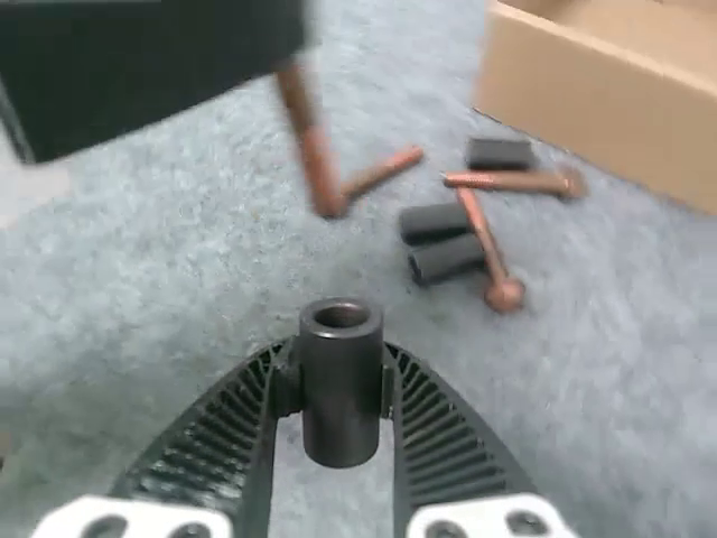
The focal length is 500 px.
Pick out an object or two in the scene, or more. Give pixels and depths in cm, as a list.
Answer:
- sleeve (340, 409): 11.9 cm

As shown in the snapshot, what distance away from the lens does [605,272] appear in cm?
26.2

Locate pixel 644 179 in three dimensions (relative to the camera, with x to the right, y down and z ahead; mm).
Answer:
(155, -50, 286)

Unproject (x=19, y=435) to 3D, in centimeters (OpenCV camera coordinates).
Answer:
(-15.0, 7.1, 21.6)

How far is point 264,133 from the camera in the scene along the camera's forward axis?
311mm

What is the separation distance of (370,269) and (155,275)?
11.0 cm

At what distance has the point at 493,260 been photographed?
25.3 cm

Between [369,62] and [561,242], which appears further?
[369,62]

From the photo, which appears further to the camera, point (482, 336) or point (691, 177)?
point (691, 177)

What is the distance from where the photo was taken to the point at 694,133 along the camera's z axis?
9.79 inches

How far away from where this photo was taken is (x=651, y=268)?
0.864 ft

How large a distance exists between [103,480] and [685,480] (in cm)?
24.1

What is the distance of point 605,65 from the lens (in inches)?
9.86

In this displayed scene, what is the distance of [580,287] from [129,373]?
8.73 inches

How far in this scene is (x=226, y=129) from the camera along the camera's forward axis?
313 millimetres

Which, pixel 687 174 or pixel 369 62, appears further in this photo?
pixel 369 62

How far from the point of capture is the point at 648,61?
0.24m

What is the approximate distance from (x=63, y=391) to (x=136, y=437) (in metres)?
0.04
